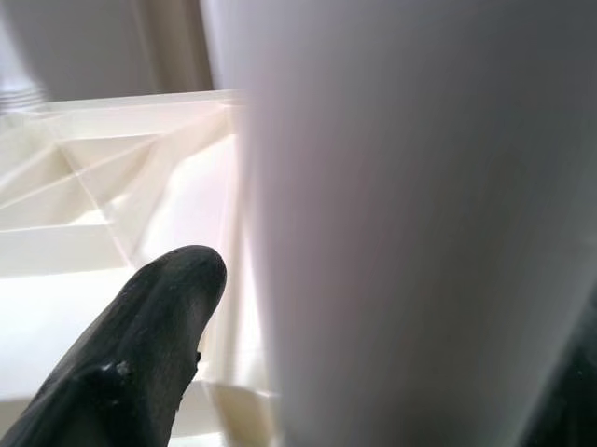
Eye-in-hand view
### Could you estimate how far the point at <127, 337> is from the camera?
6 cm or so.

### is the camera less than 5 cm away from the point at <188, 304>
No

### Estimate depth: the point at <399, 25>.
7 cm from the camera.

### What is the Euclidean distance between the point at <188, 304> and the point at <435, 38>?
Roughly 7 cm in a straight line.

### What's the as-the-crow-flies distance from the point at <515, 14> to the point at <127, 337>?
It comes to 8 cm.

